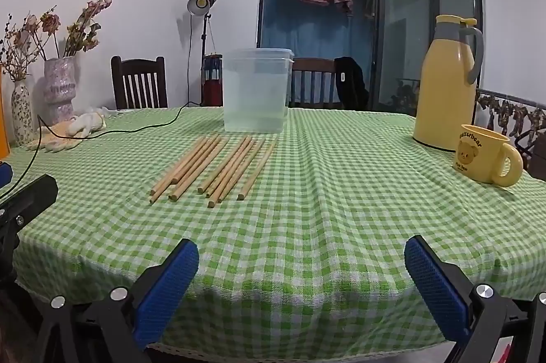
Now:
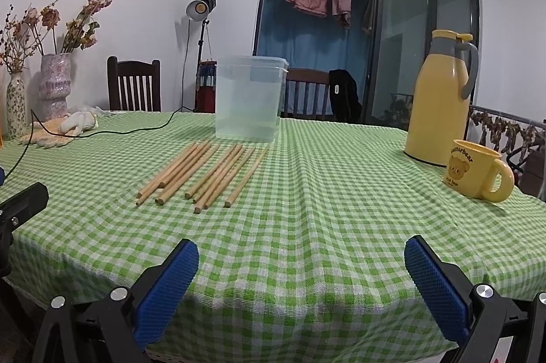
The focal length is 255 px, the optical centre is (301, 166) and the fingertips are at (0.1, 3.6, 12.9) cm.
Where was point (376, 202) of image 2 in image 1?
[387, 189]
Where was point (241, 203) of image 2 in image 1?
[254, 194]
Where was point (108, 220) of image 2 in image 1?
[123, 219]
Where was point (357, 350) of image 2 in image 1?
[373, 336]
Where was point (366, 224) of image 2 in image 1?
[379, 211]
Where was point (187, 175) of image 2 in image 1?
[198, 170]
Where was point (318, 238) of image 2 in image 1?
[332, 227]
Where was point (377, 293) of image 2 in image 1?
[392, 280]
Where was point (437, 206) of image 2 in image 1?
[447, 192]
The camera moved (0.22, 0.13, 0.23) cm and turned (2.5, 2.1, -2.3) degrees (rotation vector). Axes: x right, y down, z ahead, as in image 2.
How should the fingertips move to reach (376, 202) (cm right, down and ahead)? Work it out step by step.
In image 1: (387, 189)
Lens distortion: small
Corrected for the turn = (387, 189) rotated by (-2.5, -2.1, 2.3) degrees = (376, 203)
Parallax in y = 203 - 202 = 1 px, too small to triangulate
Depth by eye ≈ 29.0 cm
Right of the camera ≈ 8.9 cm
Down from the camera ≈ 4.2 cm
From the fingertips = (right, down, depth) - fingertips = (8.9, 4.2, 29.0) - (0.1, 3.6, 12.9) = (8.8, 0.6, 16.1) cm
Would closing now pinch that exact spot? no
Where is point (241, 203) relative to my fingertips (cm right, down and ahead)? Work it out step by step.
In image 1: (254, 194)
Lens distortion: small
Corrected for the turn = (254, 194) rotated by (-2.5, -2.1, 2.3) degrees = (243, 203)
Parallax in x = 243 - 241 = 2 px, too small to triangulate
Depth by eye ≈ 25.9 cm
Right of the camera = (x - centre x) · depth / focal length = (241 - 301) · 25.9 / 255 = -6.1 cm
Down from the camera = (y - centre y) · depth / focal length = (203 - 166) · 25.9 / 255 = 3.8 cm
From the fingertips = (right, down, depth) - fingertips = (-6.1, 3.8, 25.9) - (0.1, 3.6, 12.9) = (-6.2, 0.2, 13.0) cm
Would closing now pinch that exact spot? no
